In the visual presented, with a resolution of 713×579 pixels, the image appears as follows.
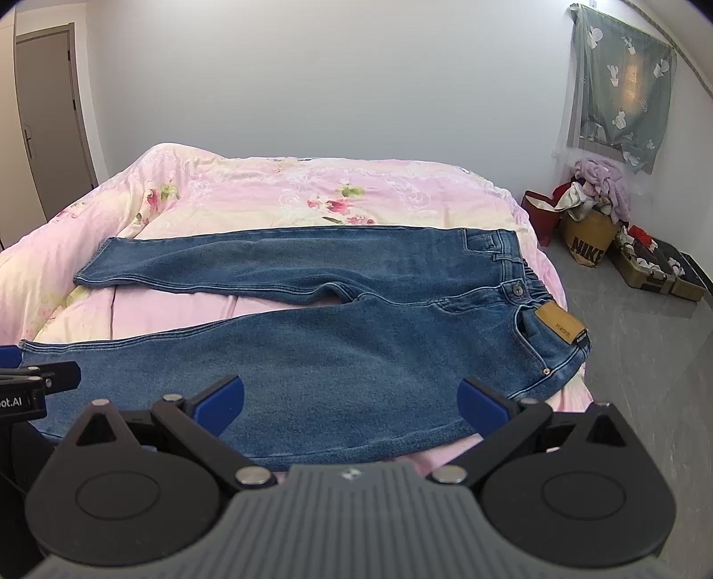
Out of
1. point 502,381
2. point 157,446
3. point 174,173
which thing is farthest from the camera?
point 174,173

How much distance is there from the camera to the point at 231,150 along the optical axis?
2056 millimetres

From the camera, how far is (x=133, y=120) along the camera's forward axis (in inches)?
79.19

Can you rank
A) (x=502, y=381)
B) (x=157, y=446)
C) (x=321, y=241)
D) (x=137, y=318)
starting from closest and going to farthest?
(x=157, y=446) → (x=502, y=381) → (x=137, y=318) → (x=321, y=241)

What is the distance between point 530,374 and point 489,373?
0.187 feet

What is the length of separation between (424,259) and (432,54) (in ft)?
5.39

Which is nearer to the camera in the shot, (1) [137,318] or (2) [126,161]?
(1) [137,318]

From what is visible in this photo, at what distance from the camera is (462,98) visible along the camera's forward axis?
1.63 metres

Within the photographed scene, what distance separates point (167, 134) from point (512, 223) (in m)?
2.50

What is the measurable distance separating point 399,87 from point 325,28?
59.0 cm

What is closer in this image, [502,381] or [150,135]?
[502,381]

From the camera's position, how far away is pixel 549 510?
0.04m

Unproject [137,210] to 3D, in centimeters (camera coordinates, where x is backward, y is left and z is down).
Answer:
(-77.2, 59.6, -25.3)

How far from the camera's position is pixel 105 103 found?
6.304 ft

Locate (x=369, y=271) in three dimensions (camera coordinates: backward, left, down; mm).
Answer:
(-584, -34, -51)

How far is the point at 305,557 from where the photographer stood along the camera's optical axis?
0.121ft

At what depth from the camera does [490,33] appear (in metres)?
1.33

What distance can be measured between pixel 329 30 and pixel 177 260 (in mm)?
1762

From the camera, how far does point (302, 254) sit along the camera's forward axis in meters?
0.62

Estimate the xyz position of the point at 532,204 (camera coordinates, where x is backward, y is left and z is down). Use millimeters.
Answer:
(-1819, -1157, -610)

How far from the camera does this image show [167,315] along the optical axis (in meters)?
0.51

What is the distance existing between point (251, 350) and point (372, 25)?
6.351 ft

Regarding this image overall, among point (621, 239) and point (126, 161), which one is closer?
point (621, 239)
